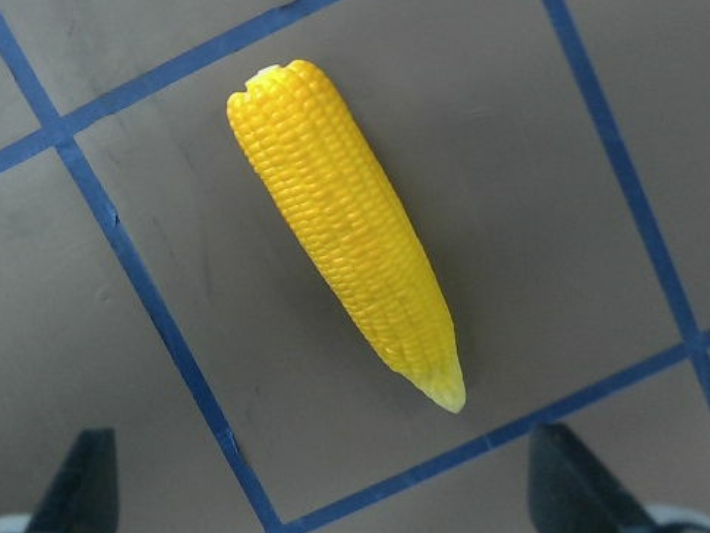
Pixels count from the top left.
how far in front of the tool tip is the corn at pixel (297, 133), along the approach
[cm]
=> approximately 13.7 cm
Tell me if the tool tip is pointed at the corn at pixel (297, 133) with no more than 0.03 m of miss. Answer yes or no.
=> no
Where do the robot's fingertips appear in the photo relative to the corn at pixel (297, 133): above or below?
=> below
